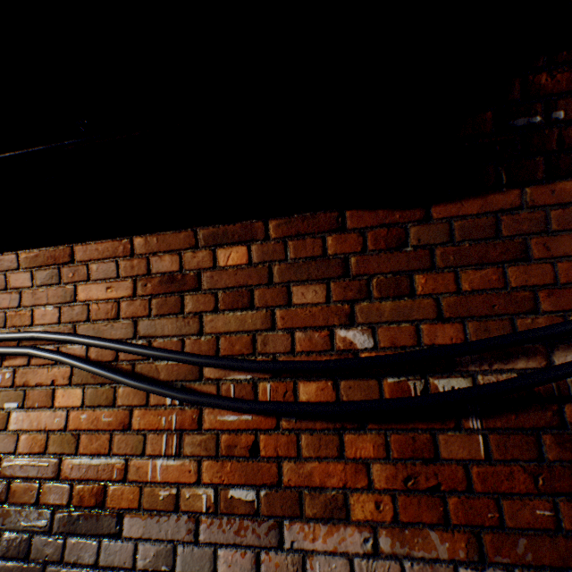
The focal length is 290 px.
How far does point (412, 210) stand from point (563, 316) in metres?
0.62

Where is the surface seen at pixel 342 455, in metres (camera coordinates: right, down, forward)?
(0.20, 0.60, 1.01)

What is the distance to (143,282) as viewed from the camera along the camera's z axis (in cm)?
128

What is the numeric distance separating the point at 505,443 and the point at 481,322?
0.40 metres

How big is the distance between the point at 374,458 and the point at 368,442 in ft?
0.17

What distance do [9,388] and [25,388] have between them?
9 centimetres

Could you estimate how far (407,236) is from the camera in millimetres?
1095

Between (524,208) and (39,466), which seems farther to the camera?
(39,466)

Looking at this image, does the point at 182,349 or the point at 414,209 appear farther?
the point at 182,349

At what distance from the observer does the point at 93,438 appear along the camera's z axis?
120 cm

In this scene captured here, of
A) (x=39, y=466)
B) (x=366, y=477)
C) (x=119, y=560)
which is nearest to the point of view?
(x=366, y=477)

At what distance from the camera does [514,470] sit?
2.99 feet

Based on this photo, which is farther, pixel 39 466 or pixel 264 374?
pixel 39 466

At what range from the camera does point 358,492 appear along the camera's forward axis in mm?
975

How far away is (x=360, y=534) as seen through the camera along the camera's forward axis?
0.94 meters

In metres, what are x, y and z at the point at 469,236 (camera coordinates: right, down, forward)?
(0.68, -0.18, 1.06)

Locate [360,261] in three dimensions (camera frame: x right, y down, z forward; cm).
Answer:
(29, -10, 112)

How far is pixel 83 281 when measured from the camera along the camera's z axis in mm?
1341

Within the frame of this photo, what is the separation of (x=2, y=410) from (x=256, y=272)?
4.41ft

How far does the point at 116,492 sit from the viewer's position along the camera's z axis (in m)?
1.13

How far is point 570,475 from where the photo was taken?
34.8 inches

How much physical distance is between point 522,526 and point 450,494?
0.20 meters

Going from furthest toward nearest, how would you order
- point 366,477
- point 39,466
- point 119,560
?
point 39,466 > point 119,560 > point 366,477
